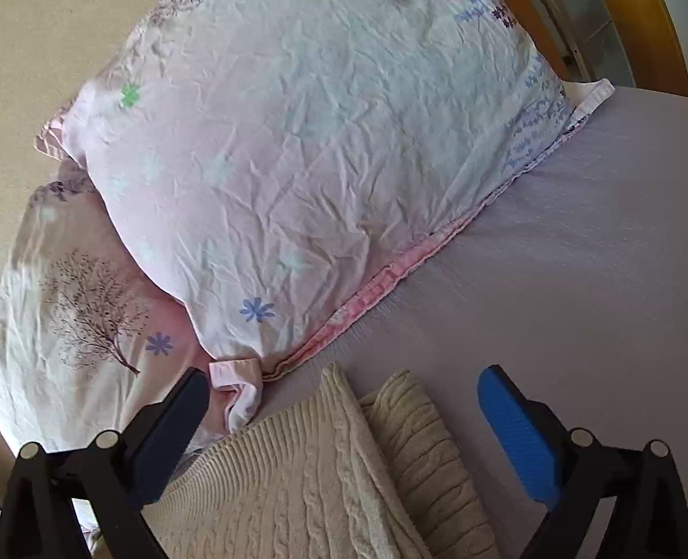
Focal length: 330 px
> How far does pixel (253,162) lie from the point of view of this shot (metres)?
0.190
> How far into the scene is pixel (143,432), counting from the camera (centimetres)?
6.8
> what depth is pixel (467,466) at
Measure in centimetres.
13.2
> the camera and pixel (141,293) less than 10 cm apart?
no
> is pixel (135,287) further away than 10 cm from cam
yes
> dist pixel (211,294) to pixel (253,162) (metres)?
0.102
